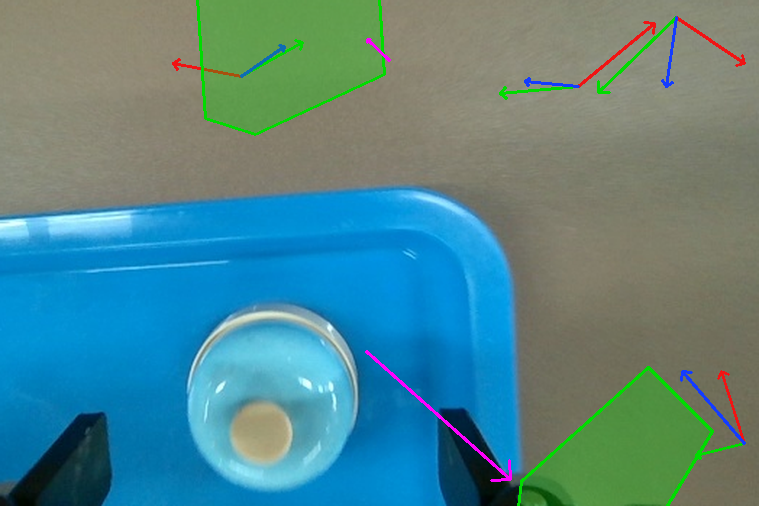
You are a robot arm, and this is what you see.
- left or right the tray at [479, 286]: Right
